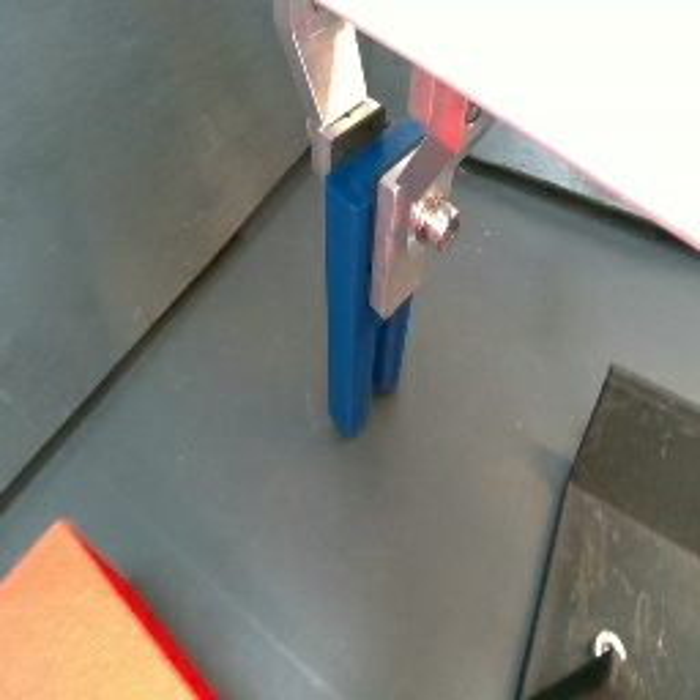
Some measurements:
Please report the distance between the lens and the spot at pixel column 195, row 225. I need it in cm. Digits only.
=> 24.9
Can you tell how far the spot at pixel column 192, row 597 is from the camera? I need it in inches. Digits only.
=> 6.7
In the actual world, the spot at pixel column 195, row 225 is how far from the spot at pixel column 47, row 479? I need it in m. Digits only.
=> 0.124
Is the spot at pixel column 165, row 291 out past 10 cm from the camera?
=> yes
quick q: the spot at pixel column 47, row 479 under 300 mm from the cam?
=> yes
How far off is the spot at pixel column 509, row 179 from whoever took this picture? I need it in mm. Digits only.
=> 290
